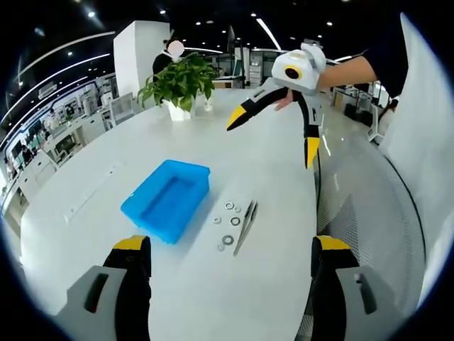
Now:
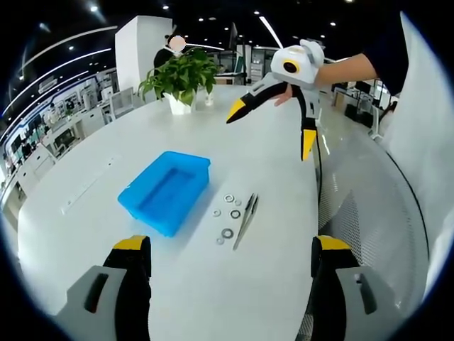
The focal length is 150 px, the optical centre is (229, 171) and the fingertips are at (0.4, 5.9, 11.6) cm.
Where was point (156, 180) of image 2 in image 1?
[158, 188]
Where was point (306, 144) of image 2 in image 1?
[310, 152]
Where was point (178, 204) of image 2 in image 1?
[179, 213]
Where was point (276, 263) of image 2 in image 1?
[275, 268]
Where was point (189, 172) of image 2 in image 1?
[190, 181]
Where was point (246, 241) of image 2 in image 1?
[246, 246]
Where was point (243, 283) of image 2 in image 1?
[243, 287]
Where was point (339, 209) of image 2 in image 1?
[337, 213]
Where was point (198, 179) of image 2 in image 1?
[199, 187]
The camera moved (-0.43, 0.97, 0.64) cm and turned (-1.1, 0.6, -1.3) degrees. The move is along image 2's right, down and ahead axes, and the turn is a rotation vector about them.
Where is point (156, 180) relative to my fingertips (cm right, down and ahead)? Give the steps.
Same point in image 1: (158, 188)
Lens distortion: small
Without the rotation = (158, 188) rotated by (1.1, -0.6, 1.3) degrees = (156, 184)
Parallax in y = 184 - 180 = 4 px, too small to triangulate
Depth ≈ 30.4 cm
Right of the camera ≈ -16.3 cm
Down from the camera ≈ 1.9 cm
From the fingertips = (right, down, depth) - fingertips = (-16.3, 1.9, 30.4) - (0.4, 5.9, 11.6) = (-16.7, -4.0, 18.8) cm
Between the fingers? no
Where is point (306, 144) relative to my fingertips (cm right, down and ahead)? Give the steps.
Same point in image 1: (310, 152)
Lens distortion: too large to triangulate
Depth ≈ 19.8 cm
Right of the camera ≈ 11.3 cm
Down from the camera ≈ -3.9 cm
From the fingertips = (right, down, depth) - fingertips = (11.3, -3.9, 19.8) - (0.4, 5.9, 11.6) = (10.9, -9.8, 8.2) cm
Between the fingers? no
